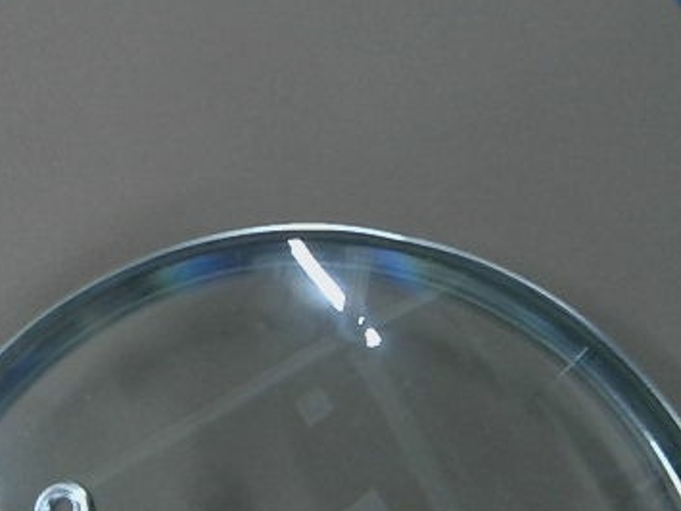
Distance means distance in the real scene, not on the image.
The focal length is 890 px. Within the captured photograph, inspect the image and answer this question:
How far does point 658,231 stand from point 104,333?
127mm

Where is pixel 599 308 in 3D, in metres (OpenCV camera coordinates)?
(0.058, 0.012, 0.207)

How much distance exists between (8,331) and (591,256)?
13.2 centimetres

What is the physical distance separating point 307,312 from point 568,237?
0.062m

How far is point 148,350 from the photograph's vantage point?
0.630 ft

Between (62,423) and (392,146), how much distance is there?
0.315 feet

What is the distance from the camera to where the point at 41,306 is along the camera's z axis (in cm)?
19.4

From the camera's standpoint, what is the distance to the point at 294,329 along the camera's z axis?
0.640ft

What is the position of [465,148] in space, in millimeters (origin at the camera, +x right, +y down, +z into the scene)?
(29, -25, 208)

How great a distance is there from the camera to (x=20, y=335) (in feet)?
0.617

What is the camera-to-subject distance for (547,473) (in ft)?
0.643

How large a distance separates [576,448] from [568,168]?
0.063 m

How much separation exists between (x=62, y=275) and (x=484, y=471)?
10.2cm

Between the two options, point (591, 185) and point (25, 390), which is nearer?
point (25, 390)

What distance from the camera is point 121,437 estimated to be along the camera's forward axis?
0.622 ft

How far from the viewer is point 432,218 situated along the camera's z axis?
0.674ft

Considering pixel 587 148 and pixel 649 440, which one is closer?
pixel 649 440

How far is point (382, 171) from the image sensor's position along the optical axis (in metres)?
0.205

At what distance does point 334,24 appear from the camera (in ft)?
0.684

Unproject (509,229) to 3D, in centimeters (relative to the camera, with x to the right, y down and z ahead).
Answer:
(3.8, -0.6, 20.7)
